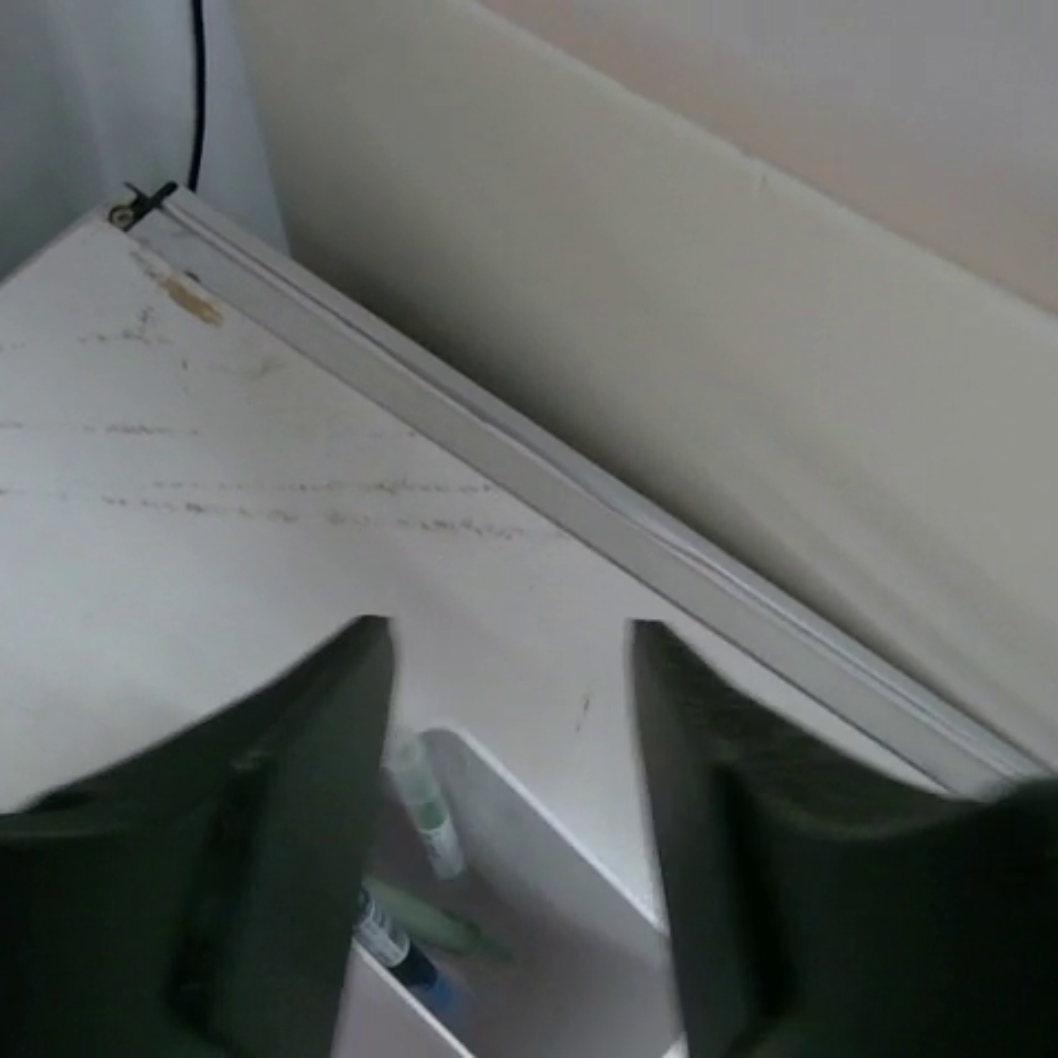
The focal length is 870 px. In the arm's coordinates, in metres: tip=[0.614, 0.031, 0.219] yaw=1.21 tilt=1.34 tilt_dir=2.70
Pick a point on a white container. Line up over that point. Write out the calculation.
White container: at (585, 990)
Spot straight below the gripper: (421, 728)
Offset right in the picture ≈ 0.082 m
Offset up in the picture ≈ -0.063 m
Picture right, in the arm's axes = (cos(yaw), sin(yaw)) = (cos(1.21), sin(1.21)) = (0.353, 0.936)
Picture up, in the arm's axes = (-sin(yaw), cos(yaw)) = (-0.936, 0.353)
Move = offset right × picture right + offset up × picture up = 0.082 × (0.353, 0.936) + (-0.063) × (-0.936, 0.353) = (0.088, 0.055) m
New position = tip + move = (0.614, 0.031) + (0.088, 0.055) = (0.702, 0.086) m
Length of the move = √(0.088² + 0.055²) = 0.104 m
Lined up before moving (within 0.02 m)? 0.104 ≥ 0.02, so no
